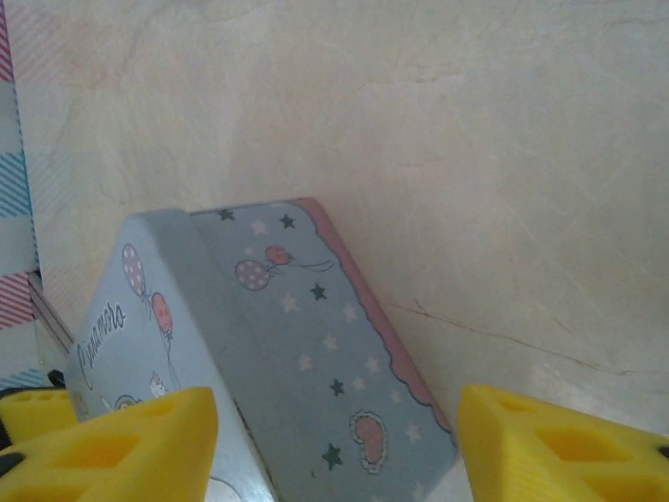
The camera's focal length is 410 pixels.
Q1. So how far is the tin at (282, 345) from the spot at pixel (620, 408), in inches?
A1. about 3.8 inches

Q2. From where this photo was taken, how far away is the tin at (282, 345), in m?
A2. about 0.126 metres

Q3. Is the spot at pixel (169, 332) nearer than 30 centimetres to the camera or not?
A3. yes

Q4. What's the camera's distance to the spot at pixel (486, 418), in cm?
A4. about 7.7 centimetres

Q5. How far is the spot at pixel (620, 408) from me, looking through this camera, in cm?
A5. about 11.2 centimetres

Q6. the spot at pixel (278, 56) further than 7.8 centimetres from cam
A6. yes

